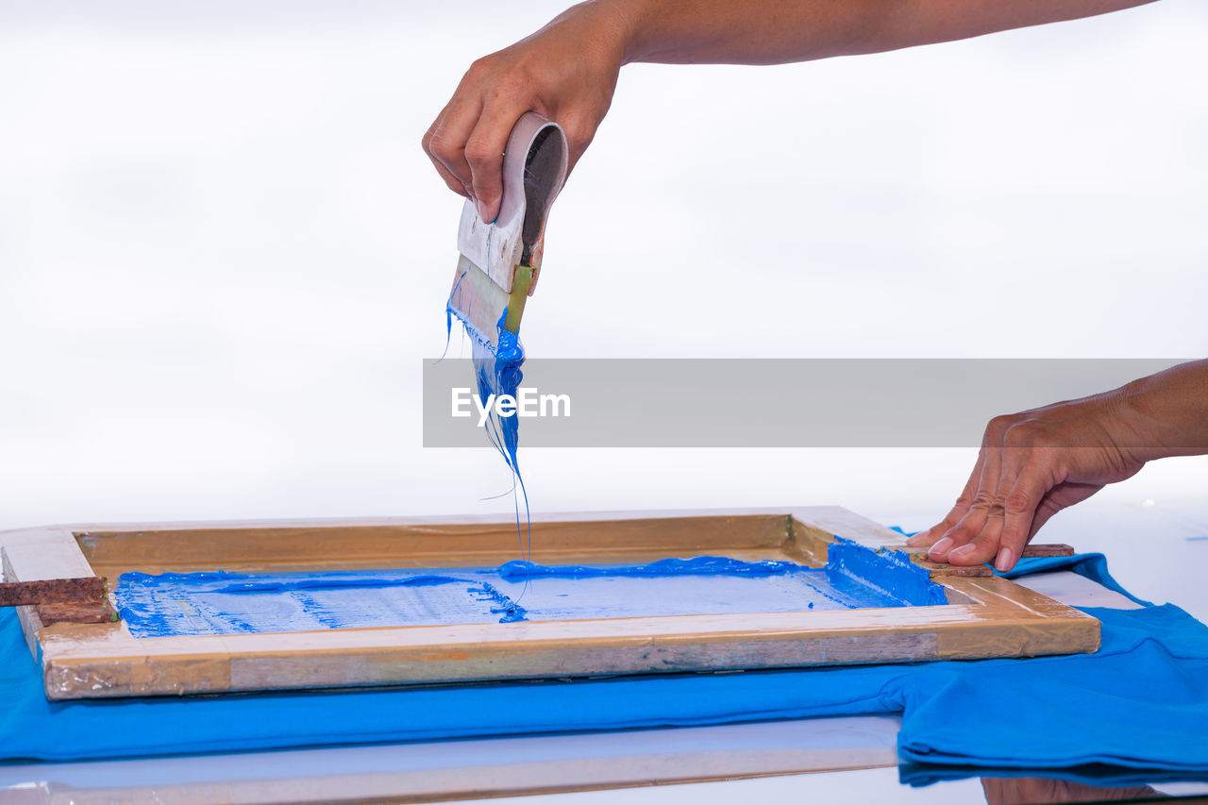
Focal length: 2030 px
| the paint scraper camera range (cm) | 101.8 |
